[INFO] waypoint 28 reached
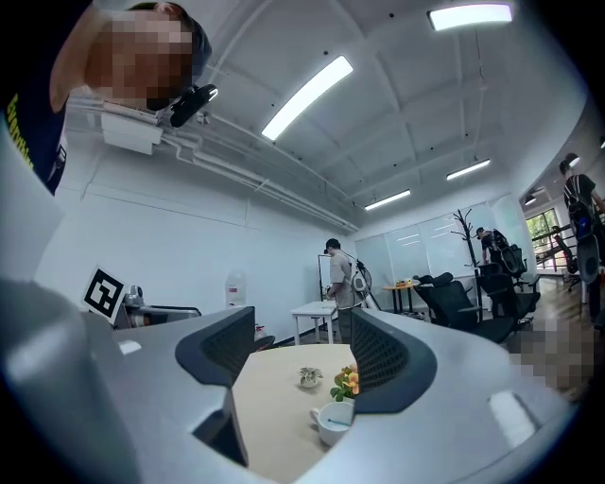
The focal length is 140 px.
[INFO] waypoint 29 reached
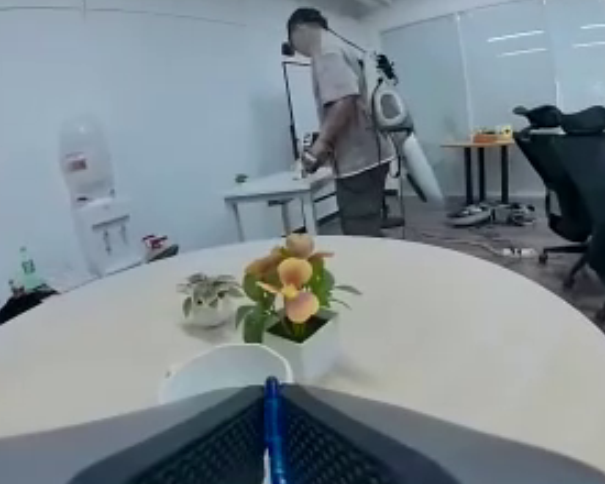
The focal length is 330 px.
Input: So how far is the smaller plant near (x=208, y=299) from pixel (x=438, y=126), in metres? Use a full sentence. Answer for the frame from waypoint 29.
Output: Measured in 3D, the distance from the smaller plant near (x=208, y=299) to pixel (x=438, y=126) is 4.49 metres.
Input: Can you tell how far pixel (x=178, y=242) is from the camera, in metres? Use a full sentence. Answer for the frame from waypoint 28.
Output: The range from the camera to pixel (x=178, y=242) is 1.60 metres.
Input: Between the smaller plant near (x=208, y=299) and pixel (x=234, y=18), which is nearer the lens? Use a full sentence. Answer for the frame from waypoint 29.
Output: Measured from the camera, the closer of pixel (x=234, y=18) and the smaller plant near (x=208, y=299) is the smaller plant near (x=208, y=299).
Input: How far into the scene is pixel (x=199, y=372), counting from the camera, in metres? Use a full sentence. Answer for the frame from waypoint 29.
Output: The depth of pixel (x=199, y=372) is 0.26 metres.
